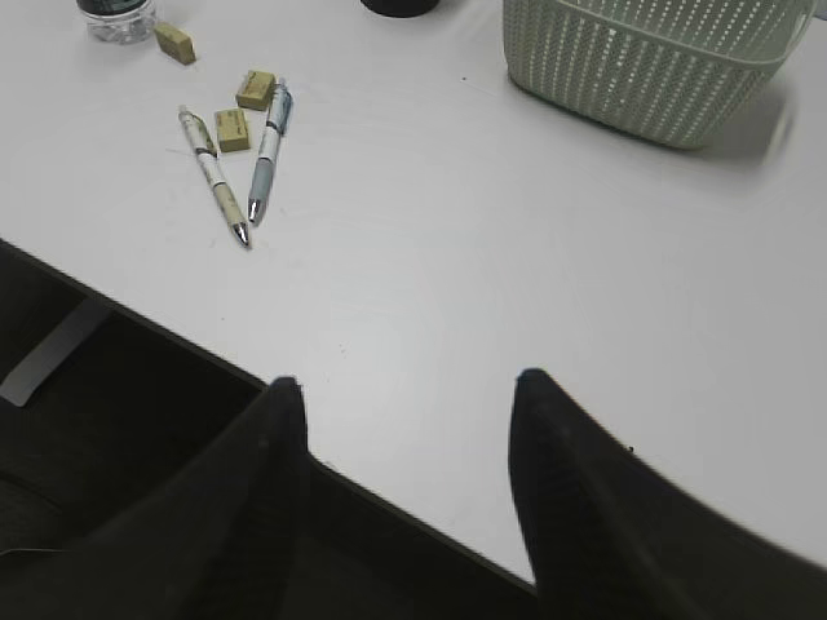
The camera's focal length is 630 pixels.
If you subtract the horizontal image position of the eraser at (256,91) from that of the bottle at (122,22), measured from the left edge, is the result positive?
no
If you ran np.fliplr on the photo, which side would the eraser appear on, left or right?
right
